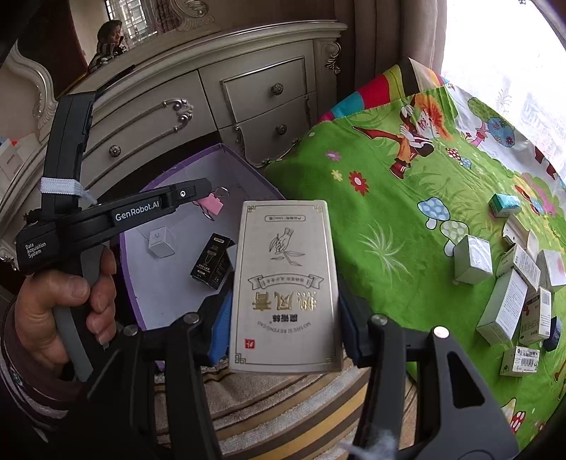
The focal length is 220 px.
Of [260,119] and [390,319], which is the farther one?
[260,119]

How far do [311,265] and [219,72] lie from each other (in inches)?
16.12

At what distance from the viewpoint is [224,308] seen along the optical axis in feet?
0.28

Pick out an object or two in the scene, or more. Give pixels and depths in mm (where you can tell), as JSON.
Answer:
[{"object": "green cartoon blanket", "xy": [389, 212], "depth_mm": 251}, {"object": "small black carton", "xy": [212, 262], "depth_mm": 322}, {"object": "striped rug", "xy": [283, 407]}, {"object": "pink binder clip", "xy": [211, 203], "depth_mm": 203}]

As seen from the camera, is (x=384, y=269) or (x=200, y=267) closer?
(x=384, y=269)

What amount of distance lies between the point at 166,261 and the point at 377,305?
1.218ft

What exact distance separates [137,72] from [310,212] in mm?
396

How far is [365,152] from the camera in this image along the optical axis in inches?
11.59

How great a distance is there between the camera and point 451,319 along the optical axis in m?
0.17

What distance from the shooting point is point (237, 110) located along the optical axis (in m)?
0.41

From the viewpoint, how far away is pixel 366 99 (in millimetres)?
321

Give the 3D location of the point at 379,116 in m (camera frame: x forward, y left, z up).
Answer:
(0.340, -0.171, 0.188)

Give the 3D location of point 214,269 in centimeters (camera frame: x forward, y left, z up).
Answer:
(31.6, 11.0, -7.6)

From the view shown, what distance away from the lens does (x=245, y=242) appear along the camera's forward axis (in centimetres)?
11.3

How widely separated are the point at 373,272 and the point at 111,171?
0.52 m

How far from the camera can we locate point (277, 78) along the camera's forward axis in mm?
406

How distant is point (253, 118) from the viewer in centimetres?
44.6

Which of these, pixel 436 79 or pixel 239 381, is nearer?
pixel 239 381
